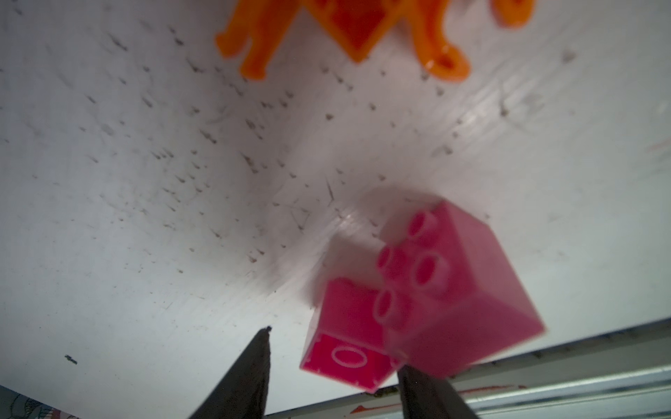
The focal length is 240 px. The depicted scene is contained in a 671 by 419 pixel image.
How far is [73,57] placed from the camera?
6.6 cm

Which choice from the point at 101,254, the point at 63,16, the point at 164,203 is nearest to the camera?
the point at 63,16

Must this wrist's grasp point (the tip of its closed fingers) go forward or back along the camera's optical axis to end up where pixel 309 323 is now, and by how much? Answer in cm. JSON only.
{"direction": "forward", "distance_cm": 2.1}

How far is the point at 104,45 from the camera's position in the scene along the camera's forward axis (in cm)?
6.3

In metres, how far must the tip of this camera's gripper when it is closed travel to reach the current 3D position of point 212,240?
0.062

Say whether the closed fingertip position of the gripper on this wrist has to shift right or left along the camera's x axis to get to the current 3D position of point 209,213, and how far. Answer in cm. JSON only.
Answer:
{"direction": "left", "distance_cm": 4.7}

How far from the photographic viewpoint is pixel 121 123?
0.075 meters

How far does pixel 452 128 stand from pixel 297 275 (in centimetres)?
7.7

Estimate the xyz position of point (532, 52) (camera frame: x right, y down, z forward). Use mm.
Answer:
(42, -30, 49)

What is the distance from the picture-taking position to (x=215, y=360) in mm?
165

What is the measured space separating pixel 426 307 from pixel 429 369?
0.068ft

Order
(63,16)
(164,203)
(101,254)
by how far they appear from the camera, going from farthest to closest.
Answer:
(101,254) > (164,203) > (63,16)

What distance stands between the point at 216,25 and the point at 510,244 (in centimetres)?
10.1

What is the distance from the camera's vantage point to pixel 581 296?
0.271 ft

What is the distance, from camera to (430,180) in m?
0.068

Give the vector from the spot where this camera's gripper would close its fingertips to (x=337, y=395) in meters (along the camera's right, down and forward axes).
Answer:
(0.003, 0.073, 0.069)

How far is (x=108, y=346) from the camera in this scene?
0.185 metres

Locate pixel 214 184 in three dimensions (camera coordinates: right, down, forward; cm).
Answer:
(-4.2, -0.7, 8.2)

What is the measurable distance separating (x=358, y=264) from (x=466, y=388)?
0.379 feet

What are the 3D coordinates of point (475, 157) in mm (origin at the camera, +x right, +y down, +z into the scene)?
(38, -12, 63)

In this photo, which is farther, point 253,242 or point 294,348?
point 294,348

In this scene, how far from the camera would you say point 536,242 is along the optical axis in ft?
0.242

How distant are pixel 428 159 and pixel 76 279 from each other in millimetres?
194

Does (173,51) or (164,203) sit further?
(164,203)

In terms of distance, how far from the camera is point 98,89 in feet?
0.229

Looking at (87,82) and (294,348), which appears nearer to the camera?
(87,82)
